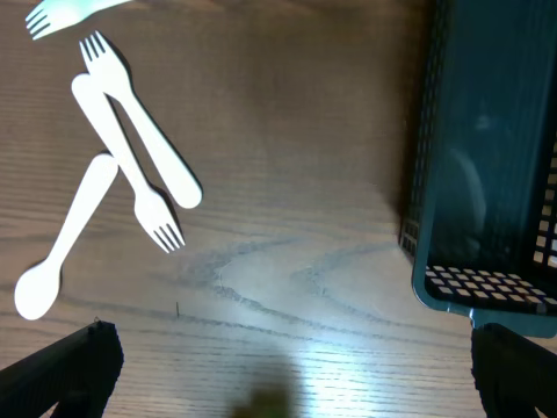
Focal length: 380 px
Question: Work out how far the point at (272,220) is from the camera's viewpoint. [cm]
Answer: 31.6

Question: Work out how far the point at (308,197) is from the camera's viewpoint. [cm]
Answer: 31.3

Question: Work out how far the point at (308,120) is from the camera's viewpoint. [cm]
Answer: 30.6

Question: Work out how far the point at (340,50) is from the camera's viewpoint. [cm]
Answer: 30.0

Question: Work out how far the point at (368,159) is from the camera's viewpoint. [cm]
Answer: 30.8

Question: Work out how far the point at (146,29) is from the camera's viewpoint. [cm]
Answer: 30.5

